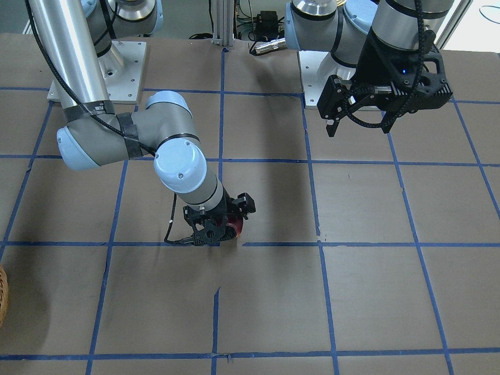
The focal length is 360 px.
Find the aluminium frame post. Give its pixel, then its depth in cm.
(222, 10), 109.0 cm
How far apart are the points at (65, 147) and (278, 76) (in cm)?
73.5
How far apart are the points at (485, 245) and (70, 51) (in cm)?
97.8
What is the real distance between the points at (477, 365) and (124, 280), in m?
0.764
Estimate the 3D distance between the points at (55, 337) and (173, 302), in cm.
24.1
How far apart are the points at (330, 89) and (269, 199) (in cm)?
45.2
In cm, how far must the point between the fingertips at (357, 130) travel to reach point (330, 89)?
11.2
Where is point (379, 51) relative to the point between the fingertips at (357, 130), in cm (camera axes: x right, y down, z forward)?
-1.7, -7.0, -14.7
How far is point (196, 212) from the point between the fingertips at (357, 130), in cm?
31.7
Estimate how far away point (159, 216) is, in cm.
88.1
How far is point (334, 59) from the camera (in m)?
1.037
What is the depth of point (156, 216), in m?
0.880
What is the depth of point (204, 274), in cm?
81.6
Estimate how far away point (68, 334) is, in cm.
74.2
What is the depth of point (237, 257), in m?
0.835
